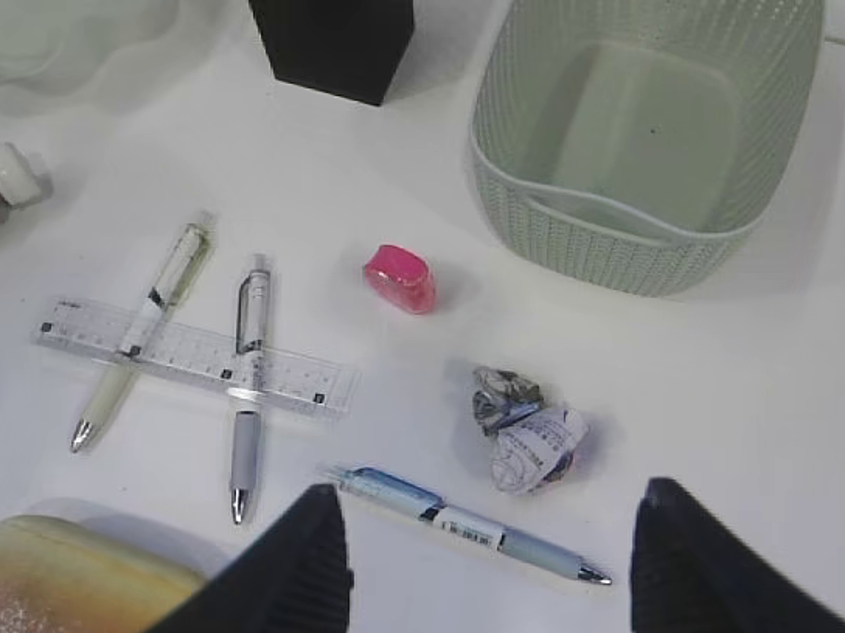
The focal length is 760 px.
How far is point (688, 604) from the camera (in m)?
0.092
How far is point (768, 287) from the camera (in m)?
0.431
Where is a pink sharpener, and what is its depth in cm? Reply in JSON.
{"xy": [398, 275], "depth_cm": 39.2}
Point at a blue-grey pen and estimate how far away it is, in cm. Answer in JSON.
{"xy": [373, 484], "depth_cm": 37.5}
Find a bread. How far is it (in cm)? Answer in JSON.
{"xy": [76, 590], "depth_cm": 30.6}
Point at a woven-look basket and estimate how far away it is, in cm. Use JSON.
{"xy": [636, 123], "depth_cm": 47.3}
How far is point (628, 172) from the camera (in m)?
0.459
